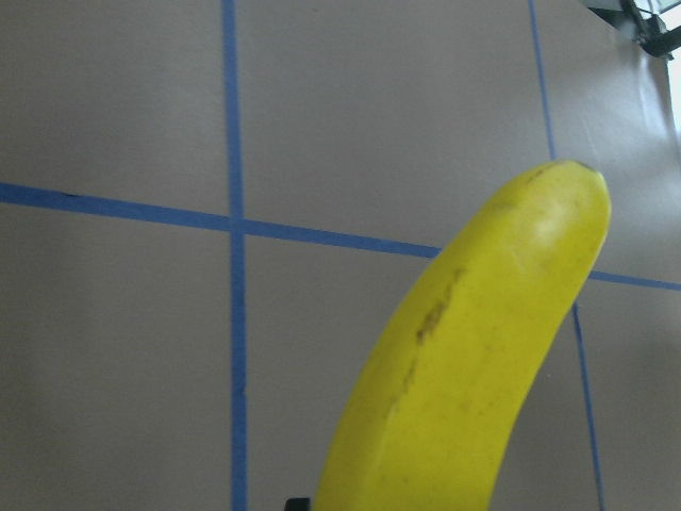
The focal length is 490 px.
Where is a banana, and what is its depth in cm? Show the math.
Location: (450, 369)
Edge pixels: (394, 314), (535, 375)
Size in the image = √((535 − 394)² + (375 − 314)²) = 154 px
Physical size ≈ 3.9 cm
Depth = focal length × physical size / size in the image = 490 × 3.9 / 154 = 12.4 cm
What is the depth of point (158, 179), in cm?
29.4
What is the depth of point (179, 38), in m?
0.320
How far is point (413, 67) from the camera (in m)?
0.455
